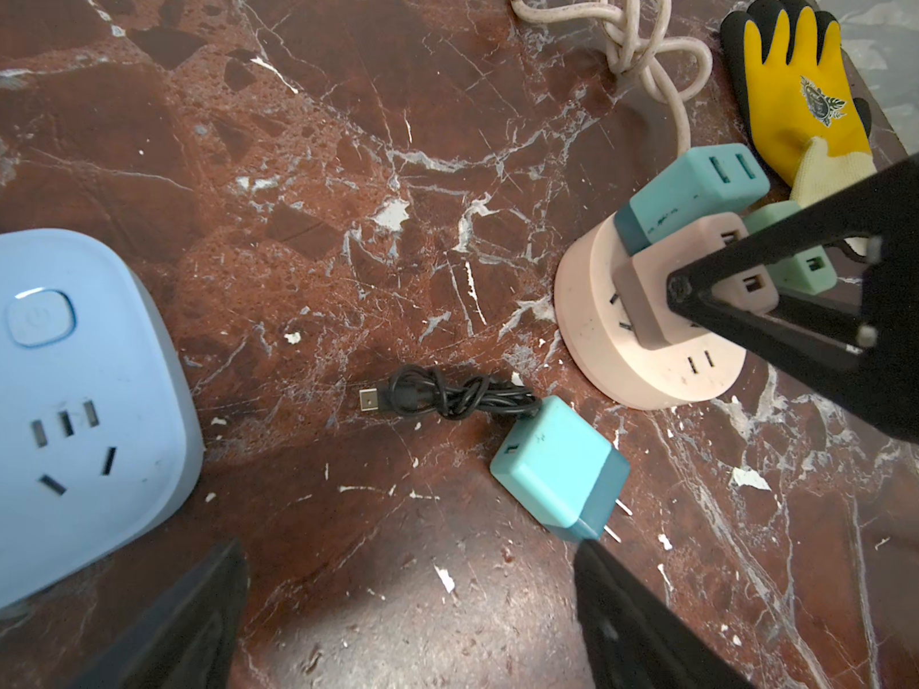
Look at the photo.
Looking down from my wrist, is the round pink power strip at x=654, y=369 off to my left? no
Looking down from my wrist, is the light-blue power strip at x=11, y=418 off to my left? yes
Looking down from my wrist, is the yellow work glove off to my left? no
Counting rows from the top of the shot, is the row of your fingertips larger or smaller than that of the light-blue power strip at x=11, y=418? larger
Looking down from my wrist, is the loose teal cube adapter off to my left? no
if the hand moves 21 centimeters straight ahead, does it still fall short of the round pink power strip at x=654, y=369 no
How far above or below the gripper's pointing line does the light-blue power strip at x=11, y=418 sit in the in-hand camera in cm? up by 2.2
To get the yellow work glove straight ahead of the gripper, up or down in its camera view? up
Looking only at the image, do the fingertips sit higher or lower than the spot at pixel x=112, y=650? higher
